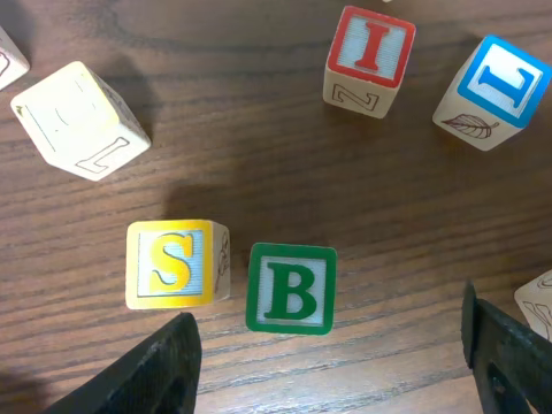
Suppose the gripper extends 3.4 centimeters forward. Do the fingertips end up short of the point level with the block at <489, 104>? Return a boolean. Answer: True
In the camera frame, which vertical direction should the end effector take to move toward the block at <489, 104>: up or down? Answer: Up.
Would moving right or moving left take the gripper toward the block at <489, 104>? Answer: Right.
